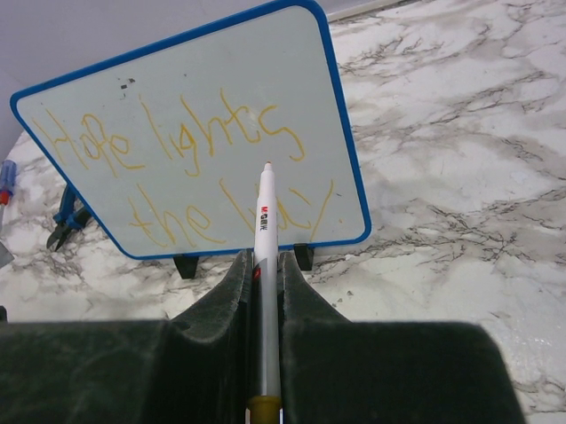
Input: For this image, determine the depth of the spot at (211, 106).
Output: 27.4 cm
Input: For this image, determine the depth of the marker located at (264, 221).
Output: 15.4 cm
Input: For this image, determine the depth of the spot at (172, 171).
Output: 32.4 cm
